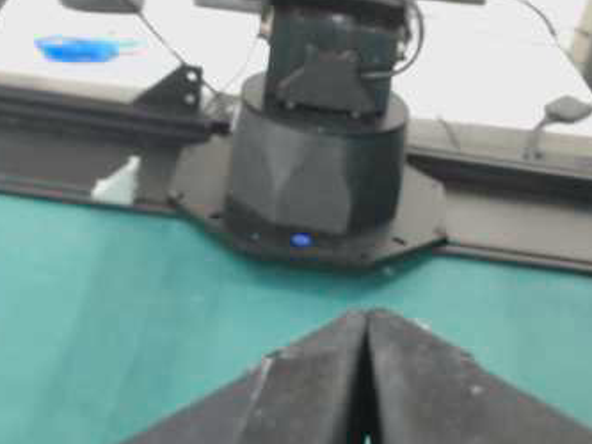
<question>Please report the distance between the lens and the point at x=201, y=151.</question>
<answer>Roughly 87.1 centimeters.</answer>
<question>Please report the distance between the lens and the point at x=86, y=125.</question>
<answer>Roughly 94.5 centimeters.</answer>
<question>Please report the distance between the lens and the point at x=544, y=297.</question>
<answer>Roughly 77.9 centimeters.</answer>
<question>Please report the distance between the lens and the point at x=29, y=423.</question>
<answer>Roughly 57.2 centimeters.</answer>
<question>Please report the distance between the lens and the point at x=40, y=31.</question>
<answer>Roughly 119.0 centimeters.</answer>
